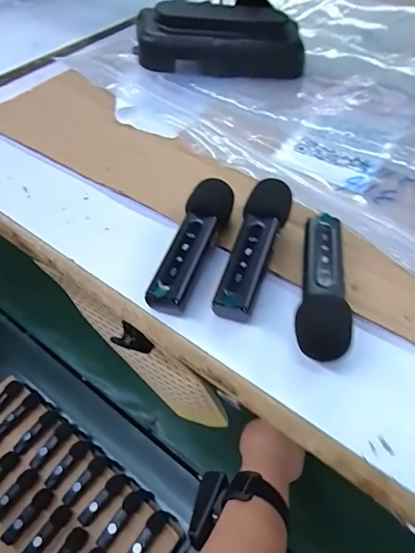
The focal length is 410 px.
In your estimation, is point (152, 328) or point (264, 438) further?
point (264, 438)

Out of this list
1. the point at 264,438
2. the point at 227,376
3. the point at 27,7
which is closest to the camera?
the point at 227,376

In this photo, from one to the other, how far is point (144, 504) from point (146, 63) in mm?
479

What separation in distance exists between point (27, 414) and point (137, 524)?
224 millimetres

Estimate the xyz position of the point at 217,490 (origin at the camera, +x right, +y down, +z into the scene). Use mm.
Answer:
(11, 222, 419)

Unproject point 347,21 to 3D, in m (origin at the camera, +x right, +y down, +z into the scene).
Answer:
(0.099, -0.180, 0.287)

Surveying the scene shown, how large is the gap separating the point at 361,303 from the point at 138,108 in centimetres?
17.9

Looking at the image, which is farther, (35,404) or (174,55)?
(35,404)

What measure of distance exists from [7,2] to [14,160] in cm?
22.2

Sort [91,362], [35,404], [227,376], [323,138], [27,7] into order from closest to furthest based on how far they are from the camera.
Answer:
[227,376] < [323,138] < [27,7] < [35,404] < [91,362]

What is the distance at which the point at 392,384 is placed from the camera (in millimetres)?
135

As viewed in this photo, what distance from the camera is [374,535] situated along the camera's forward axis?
477 mm

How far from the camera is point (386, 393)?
134 millimetres

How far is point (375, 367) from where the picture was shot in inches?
5.53

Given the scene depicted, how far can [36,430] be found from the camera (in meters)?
0.574

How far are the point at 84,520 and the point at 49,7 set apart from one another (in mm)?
543

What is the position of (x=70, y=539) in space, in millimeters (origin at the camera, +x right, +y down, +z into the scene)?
(-160, 311, 493)

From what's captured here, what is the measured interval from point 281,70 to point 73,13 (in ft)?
0.726

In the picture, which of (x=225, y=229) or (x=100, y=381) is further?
(x=100, y=381)

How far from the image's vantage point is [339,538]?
1.602ft

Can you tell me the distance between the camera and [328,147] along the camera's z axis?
0.215 metres

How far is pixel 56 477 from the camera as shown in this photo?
0.537 meters

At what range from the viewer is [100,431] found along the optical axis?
615 millimetres
